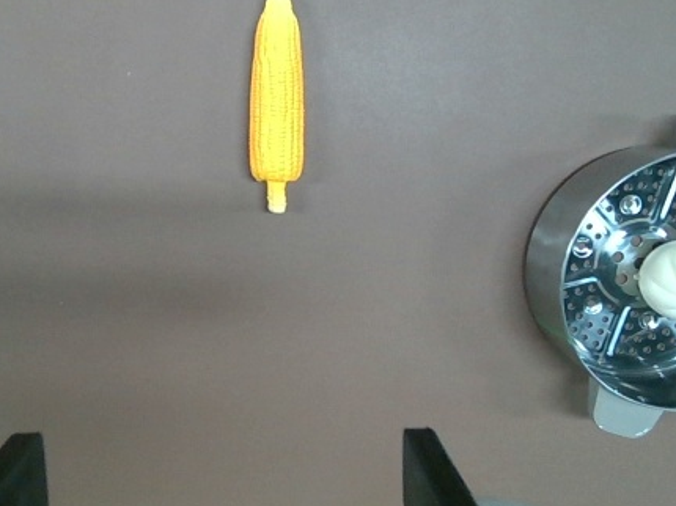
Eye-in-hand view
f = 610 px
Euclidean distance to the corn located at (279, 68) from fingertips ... 42 cm
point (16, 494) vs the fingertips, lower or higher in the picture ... lower
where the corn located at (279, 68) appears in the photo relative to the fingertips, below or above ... above
